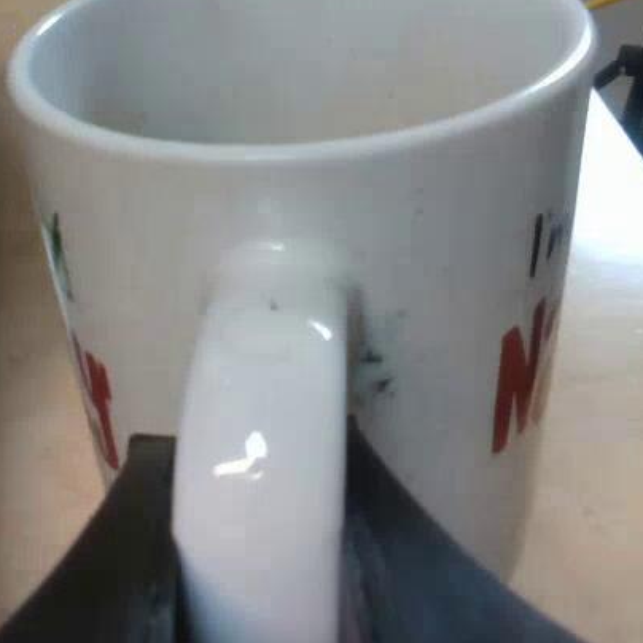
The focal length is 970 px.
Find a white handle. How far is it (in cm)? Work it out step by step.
Position in the image: (260, 425)
Endpoints: (176, 440), (346, 449)
Size in pixels = √((346 - 176)² + (449 - 440)²) = 170 px
Physical size ≈ 1.7 cm
Distance = focal length × physical size / size in pixels = 970 × 1.7 / 170 = 9.7 cm
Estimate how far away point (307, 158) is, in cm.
11.2
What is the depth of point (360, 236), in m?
0.117
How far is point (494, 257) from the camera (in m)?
0.129
